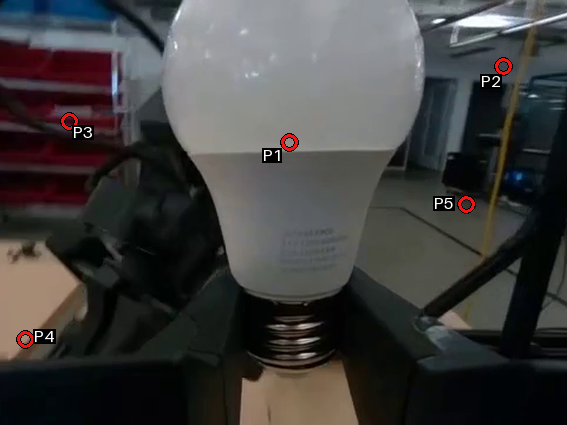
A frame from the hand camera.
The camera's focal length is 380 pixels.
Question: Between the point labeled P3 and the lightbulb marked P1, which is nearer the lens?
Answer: Should be the lightbulb marked P1.

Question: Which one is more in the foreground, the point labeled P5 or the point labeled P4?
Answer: That's the point labeled P4.

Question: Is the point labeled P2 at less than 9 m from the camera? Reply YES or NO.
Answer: YES.

